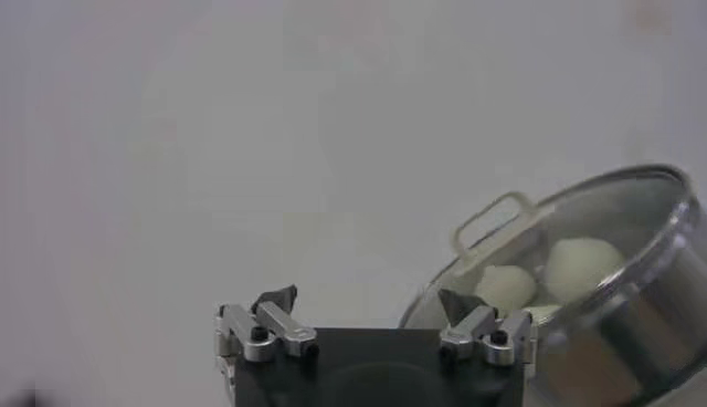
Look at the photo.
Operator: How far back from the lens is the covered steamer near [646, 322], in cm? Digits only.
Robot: 24.7
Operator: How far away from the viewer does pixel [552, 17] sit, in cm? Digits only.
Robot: 65.1
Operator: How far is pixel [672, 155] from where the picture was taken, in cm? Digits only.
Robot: 64.0
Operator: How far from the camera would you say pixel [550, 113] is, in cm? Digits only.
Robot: 65.6
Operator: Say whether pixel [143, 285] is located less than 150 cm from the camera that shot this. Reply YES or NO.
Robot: YES
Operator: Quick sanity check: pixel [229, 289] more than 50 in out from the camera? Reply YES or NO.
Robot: NO
